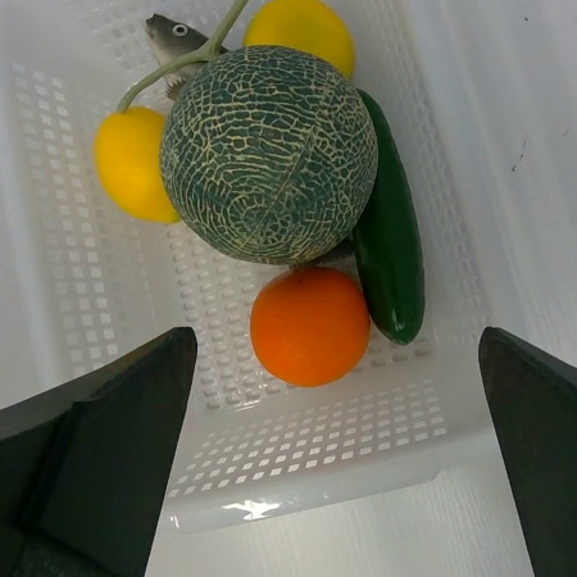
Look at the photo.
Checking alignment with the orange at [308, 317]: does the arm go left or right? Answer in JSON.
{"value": "left"}
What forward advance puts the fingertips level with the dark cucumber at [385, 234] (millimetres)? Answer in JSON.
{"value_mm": 137}
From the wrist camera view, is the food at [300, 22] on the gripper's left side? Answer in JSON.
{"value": true}
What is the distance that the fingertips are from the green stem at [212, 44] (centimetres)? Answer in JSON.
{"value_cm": 26}
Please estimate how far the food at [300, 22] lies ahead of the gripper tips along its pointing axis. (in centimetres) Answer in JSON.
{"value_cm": 25}
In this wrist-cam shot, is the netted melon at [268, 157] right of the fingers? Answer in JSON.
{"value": false}
